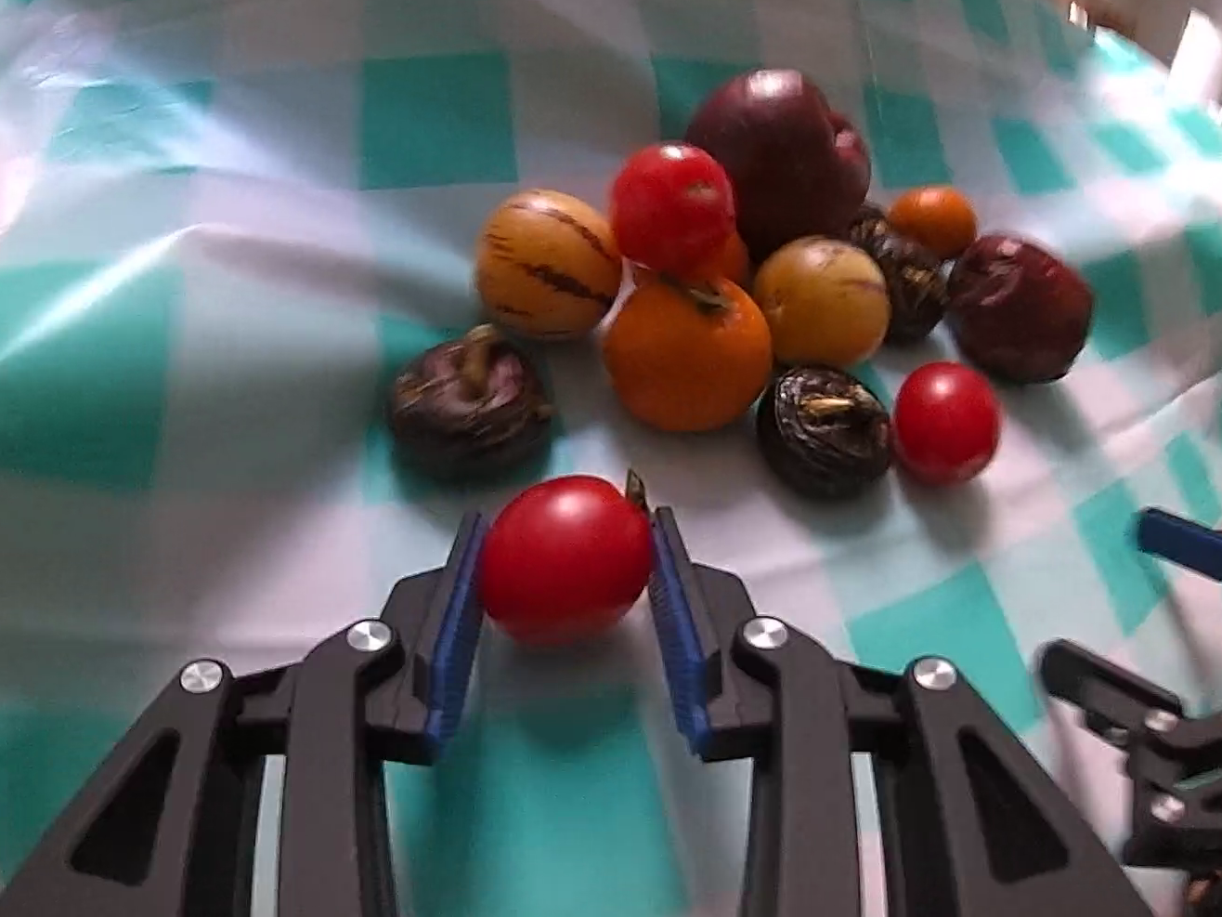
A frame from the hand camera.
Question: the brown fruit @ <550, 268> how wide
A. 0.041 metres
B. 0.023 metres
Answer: A

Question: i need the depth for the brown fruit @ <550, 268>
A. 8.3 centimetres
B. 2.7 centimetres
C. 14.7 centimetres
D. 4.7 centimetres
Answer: C

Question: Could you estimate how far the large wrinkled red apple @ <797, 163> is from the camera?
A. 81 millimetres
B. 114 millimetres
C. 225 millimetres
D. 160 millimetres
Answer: D

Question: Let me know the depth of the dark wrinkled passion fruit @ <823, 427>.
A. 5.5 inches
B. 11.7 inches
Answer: A

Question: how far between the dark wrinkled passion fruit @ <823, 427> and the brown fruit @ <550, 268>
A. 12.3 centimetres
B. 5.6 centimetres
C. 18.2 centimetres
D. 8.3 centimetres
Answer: D

